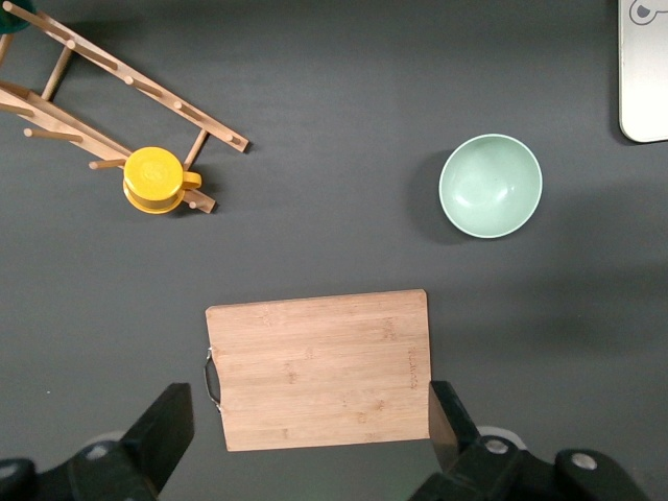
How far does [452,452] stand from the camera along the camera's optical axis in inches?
4.67

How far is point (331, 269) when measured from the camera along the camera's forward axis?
0.607 meters

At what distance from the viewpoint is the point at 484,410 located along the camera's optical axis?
63.7 centimetres

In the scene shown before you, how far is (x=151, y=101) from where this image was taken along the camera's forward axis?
573 mm

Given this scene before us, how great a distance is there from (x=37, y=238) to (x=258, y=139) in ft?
1.221

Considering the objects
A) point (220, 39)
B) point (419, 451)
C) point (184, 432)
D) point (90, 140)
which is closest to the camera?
point (184, 432)

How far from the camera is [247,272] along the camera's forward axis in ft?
2.003

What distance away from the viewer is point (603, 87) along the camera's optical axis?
55.7cm

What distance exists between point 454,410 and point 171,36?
0.620 m

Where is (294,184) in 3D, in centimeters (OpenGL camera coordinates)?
(-6.1, 10.3, -58.8)

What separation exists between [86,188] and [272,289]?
1.033 ft

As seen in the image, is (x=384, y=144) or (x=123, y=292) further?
(x=123, y=292)

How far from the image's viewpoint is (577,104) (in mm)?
561

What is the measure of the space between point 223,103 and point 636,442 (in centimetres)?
82.0

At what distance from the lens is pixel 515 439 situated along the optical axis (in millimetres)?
643

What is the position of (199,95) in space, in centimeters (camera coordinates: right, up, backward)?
(-19.5, 22.6, -57.0)

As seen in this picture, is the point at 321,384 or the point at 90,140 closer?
the point at 90,140

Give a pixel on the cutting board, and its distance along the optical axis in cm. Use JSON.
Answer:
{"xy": [318, 368], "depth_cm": 61.9}
